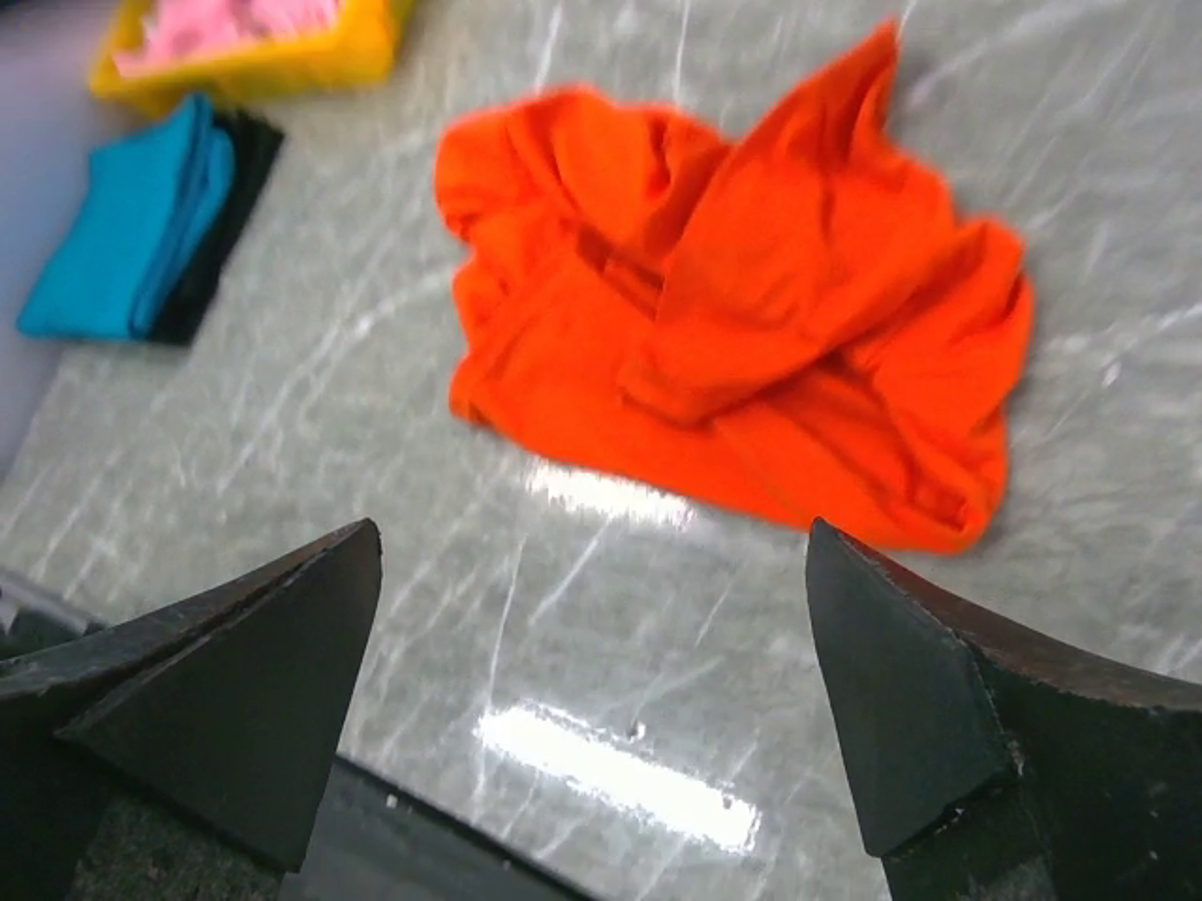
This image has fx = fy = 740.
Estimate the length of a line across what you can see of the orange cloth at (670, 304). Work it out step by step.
Actual size ≈ 30.1 cm
Edge pixels: (462, 320), (1026, 279)
Size in pixels = sqrt((1026 - 462)^2 + (320 - 279)^2) = 565 px
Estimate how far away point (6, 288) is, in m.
0.702
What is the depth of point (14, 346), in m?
0.708
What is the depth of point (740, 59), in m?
0.453
